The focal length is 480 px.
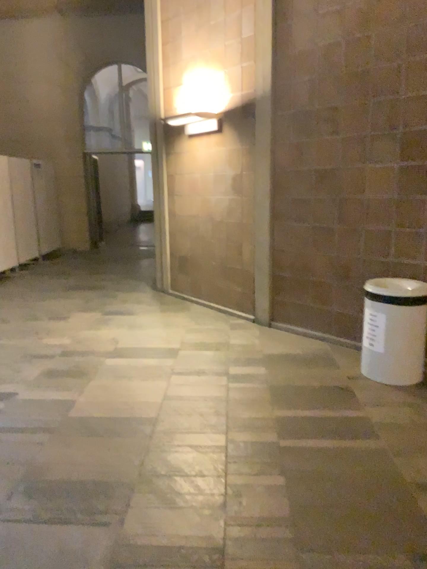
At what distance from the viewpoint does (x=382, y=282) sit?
11.8ft

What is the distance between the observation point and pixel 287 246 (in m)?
4.61

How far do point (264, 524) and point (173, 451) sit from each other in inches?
28.8

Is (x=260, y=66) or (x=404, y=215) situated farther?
(x=260, y=66)

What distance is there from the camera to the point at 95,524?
2.10 metres

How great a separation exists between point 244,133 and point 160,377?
2619 mm

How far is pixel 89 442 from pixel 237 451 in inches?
34.1

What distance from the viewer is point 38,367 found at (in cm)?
390

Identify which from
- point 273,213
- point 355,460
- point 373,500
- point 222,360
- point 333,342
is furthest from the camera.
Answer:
point 273,213

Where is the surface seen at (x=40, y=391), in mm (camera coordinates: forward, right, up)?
(3453, -1250, -819)

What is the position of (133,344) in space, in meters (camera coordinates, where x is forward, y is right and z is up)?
(4.38, -0.73, -0.61)

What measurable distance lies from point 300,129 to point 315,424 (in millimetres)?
2626

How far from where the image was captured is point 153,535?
2.04 metres

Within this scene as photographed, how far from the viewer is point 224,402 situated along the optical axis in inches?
128

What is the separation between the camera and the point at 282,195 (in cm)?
454

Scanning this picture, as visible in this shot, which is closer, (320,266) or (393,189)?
(393,189)

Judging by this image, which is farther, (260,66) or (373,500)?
(260,66)

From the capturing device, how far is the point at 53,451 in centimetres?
268

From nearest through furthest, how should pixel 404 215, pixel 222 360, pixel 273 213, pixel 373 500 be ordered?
pixel 373 500 < pixel 404 215 < pixel 222 360 < pixel 273 213

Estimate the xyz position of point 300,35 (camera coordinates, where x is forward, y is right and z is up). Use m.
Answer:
(4.16, 0.77, 2.12)

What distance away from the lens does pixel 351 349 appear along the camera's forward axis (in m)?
4.23

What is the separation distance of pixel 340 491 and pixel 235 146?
3.57 metres

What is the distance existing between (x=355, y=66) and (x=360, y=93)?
217 mm
